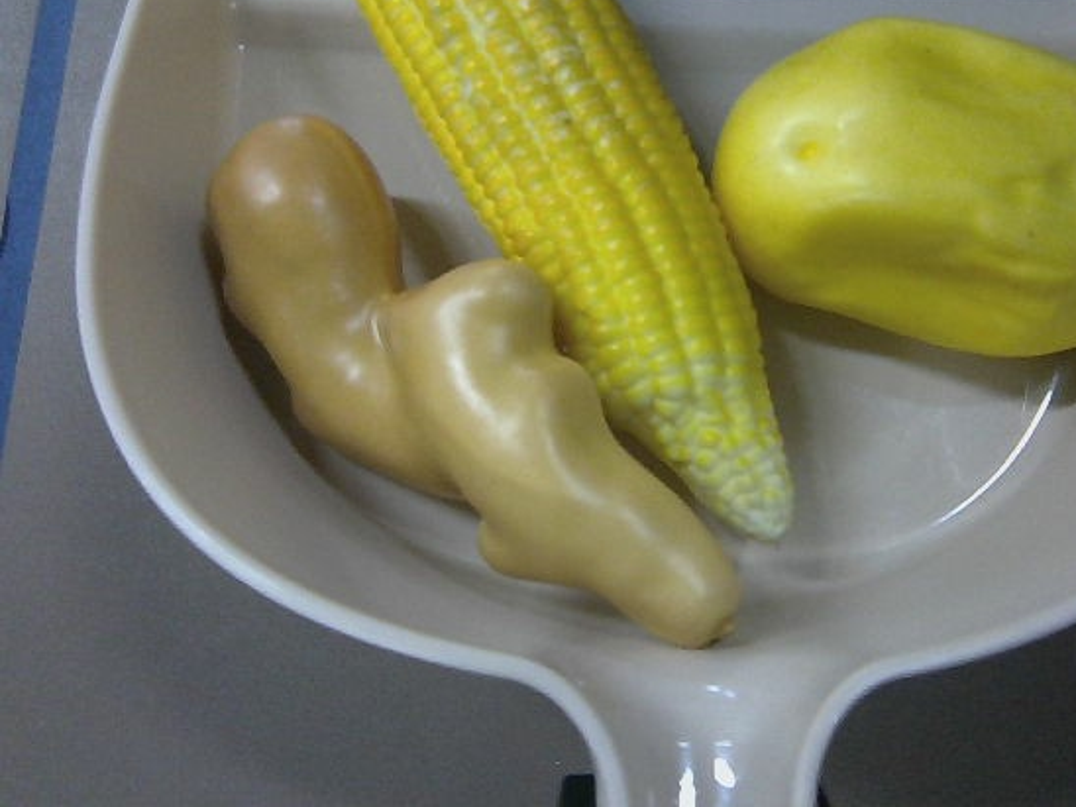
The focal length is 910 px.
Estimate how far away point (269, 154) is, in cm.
18.2
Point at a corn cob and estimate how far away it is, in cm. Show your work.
Location: (521, 61)
Edge pixels: (489, 228), (678, 117)
Size in the image = √((678 - 489)² + (228 - 117)²) = 219 px
Actual size ≈ 4.6 cm
Distance from the camera = focal length × actual size / size in the image = 910 × 4.6 / 219 = 19.1 cm
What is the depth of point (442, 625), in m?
0.160
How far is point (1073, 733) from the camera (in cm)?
22.1
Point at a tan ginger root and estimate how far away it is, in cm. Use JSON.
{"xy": [438, 383], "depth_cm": 15.7}
